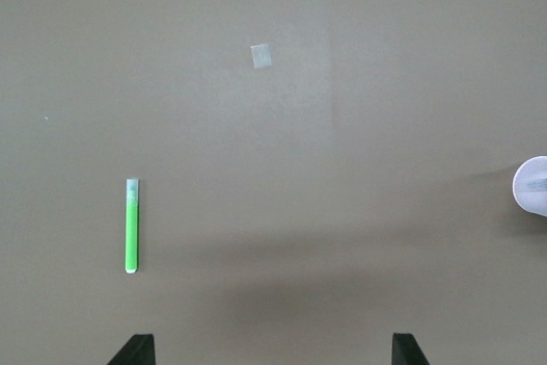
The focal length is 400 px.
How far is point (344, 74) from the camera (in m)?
0.550
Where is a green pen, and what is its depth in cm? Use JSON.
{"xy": [131, 227], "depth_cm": 55.7}
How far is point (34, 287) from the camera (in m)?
0.573
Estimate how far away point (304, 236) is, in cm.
57.3
